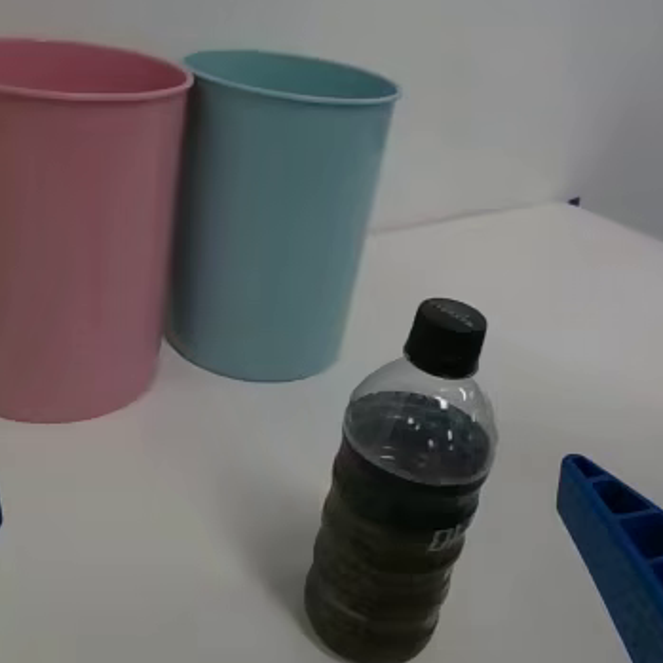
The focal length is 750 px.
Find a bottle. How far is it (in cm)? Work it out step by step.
Location: (403, 515)
Edge pixels: (334, 466), (478, 499)
Size in pixels = √((478 - 334)² + (499 - 466)²) = 148 px
True size ≈ 6.5 cm
Distance = focal length × true size / size in pixels = 750 × 6.5 / 148 = 32.9 cm
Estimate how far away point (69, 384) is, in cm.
48.4
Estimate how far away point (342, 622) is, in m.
0.35
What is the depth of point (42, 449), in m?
0.47
